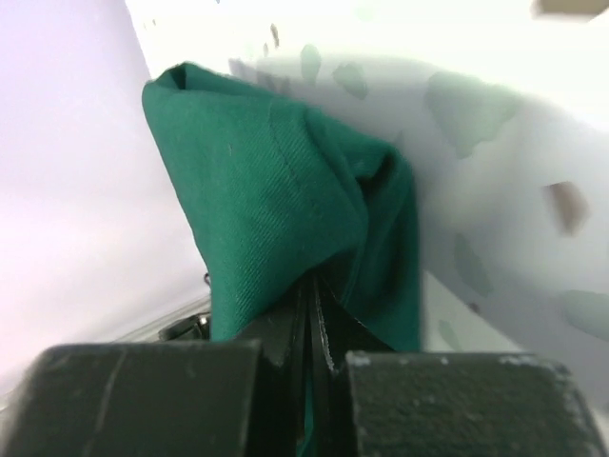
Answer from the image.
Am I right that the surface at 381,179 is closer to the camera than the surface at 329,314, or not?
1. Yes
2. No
2

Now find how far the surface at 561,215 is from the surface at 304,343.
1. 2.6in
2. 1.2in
1

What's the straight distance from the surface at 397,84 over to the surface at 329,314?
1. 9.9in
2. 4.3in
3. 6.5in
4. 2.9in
4

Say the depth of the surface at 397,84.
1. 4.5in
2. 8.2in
1

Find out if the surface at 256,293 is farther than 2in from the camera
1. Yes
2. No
1

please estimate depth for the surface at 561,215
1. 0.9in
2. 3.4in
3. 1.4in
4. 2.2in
2

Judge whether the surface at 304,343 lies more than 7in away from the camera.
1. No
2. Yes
1

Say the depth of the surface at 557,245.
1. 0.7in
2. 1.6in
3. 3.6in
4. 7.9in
3

